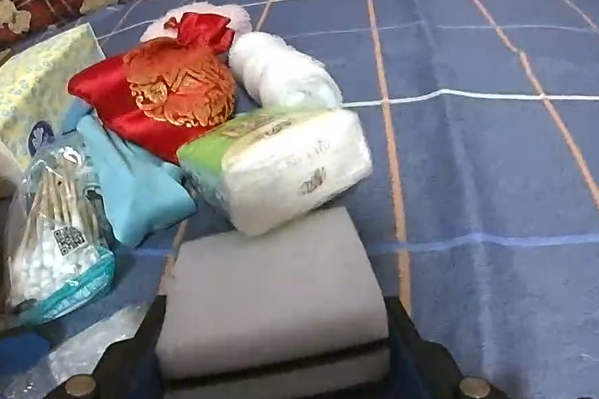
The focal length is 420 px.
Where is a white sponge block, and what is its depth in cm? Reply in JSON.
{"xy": [294, 292], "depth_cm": 10.0}
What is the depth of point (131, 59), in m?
0.175
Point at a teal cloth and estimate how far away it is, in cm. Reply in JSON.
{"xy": [144, 197], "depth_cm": 16.3}
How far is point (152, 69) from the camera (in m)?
0.178
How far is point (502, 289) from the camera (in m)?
0.121
